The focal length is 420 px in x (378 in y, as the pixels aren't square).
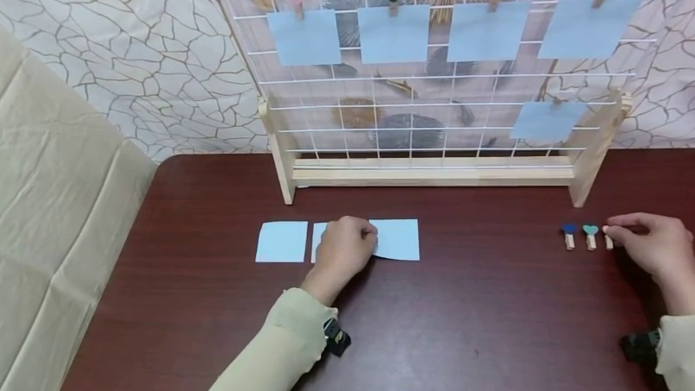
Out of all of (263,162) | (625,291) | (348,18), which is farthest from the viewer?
(263,162)

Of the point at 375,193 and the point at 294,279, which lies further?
the point at 375,193

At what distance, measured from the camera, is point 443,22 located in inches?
18.36

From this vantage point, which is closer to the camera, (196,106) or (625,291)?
(625,291)

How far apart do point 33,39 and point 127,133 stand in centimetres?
21.8

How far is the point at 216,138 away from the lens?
2.405 ft

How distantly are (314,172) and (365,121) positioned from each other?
0.425 feet

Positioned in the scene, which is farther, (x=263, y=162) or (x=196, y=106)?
(x=263, y=162)

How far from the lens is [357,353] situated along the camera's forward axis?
21.63 inches

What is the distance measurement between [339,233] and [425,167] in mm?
209

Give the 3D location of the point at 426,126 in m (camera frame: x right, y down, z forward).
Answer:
(0.124, -0.119, 0.651)

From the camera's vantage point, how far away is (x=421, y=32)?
0.46m

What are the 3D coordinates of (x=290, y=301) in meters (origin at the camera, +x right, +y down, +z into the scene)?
(-0.068, 0.141, 0.499)

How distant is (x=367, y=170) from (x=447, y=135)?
147 mm

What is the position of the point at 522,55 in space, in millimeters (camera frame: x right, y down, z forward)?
(213, -189, 509)

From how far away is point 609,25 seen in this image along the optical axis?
0.43 metres

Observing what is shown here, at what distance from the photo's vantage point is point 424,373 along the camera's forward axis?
52.6 cm

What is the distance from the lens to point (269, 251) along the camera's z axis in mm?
651

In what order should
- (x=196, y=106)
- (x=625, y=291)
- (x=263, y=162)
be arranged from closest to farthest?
(x=625, y=291) < (x=196, y=106) < (x=263, y=162)

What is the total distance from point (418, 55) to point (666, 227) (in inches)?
15.32

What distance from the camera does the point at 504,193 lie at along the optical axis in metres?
0.67

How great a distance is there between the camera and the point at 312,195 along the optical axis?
70.7 cm

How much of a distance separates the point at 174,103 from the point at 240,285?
1.066 ft
